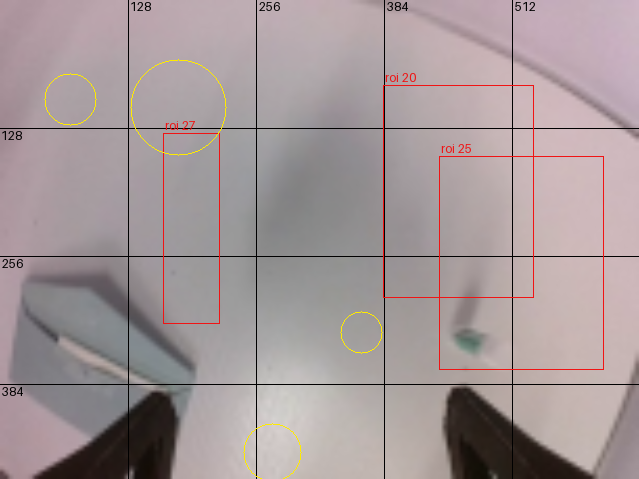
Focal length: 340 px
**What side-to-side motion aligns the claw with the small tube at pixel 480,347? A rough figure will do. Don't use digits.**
right five inches

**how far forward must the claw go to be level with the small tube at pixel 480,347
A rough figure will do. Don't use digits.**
four inches

